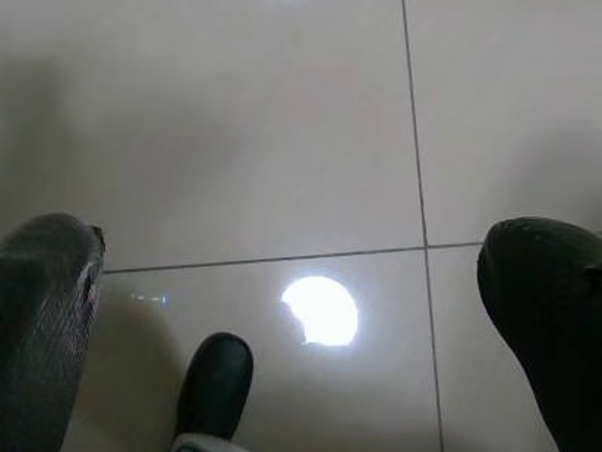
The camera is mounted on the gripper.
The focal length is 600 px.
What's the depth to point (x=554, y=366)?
about 3 inches

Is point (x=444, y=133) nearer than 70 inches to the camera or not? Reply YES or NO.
YES

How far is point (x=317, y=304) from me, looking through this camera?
about 27 inches

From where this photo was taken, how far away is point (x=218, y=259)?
about 26 inches

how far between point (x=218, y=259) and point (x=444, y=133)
about 12 inches

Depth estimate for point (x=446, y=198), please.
about 28 inches

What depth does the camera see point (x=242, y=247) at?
about 26 inches

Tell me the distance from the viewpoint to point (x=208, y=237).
about 25 inches

